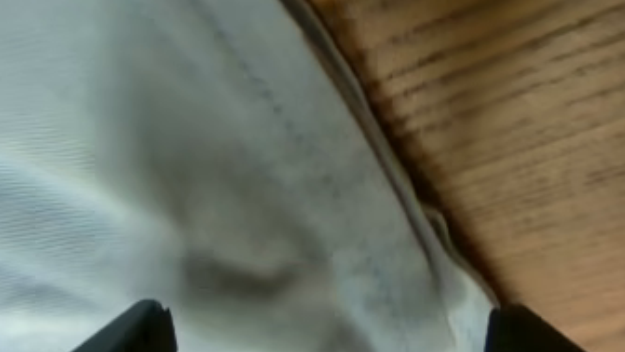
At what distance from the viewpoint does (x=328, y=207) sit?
4.66 inches

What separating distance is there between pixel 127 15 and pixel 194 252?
55 millimetres

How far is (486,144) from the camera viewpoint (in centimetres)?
10.6

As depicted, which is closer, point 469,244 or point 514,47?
point 514,47

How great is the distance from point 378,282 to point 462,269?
0.018 metres

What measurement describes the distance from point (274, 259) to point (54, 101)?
0.054 meters

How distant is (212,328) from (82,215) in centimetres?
4.3

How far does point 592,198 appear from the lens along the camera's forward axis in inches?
4.37

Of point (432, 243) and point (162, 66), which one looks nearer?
point (162, 66)

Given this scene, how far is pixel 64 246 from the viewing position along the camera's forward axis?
136mm

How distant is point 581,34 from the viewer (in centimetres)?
8.8

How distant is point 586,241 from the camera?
119 mm

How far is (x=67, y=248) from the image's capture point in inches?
5.38

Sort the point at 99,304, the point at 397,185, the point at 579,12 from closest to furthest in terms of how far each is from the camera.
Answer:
the point at 579,12 → the point at 397,185 → the point at 99,304

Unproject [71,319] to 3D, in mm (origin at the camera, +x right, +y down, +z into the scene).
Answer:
(-59, 35, 154)

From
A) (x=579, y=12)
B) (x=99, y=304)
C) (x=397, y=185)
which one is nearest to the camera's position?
(x=579, y=12)

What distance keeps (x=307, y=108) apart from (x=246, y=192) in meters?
0.025

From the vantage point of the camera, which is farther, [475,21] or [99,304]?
[99,304]

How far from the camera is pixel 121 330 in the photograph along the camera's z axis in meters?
0.082

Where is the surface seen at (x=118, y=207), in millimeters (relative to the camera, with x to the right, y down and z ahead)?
(-39, 6, 124)

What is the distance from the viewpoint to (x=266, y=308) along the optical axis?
143 mm

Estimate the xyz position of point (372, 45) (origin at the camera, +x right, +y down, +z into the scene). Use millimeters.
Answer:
(10, -21, 95)
